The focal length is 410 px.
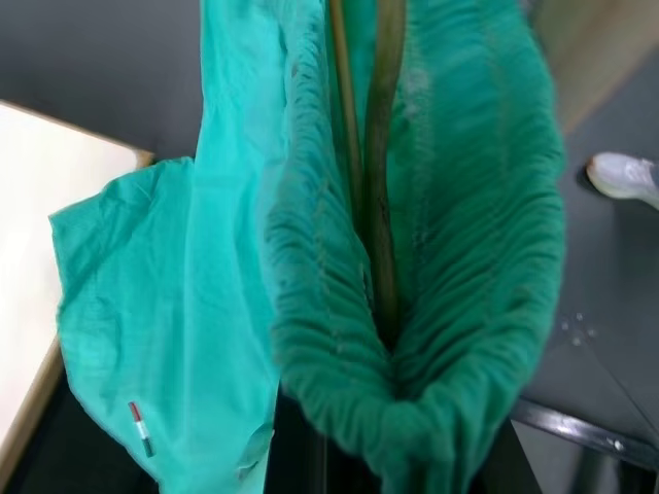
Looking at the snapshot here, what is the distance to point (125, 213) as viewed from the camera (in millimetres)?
279

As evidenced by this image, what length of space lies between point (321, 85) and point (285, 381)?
0.063m

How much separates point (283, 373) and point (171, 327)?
0.221 metres

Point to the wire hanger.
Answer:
(383, 207)

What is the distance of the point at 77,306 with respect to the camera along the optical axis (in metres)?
0.262

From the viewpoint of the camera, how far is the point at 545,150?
0.078 meters

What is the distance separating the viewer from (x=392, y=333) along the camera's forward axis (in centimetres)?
7.8

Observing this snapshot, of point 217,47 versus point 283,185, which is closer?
point 283,185

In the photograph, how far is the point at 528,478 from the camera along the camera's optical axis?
0.198 ft

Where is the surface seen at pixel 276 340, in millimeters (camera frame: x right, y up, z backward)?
(-8, -15, -64)

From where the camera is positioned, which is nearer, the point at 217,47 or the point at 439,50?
the point at 439,50

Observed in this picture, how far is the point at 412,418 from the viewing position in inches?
2.38

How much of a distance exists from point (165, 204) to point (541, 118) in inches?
10.08

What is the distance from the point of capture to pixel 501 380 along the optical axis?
63 mm

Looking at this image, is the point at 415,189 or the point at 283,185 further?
the point at 415,189

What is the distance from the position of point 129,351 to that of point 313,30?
0.767 feet

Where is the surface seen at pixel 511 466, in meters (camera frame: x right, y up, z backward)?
(0.028, -0.033, -0.060)

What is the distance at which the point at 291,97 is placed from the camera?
9.1 cm
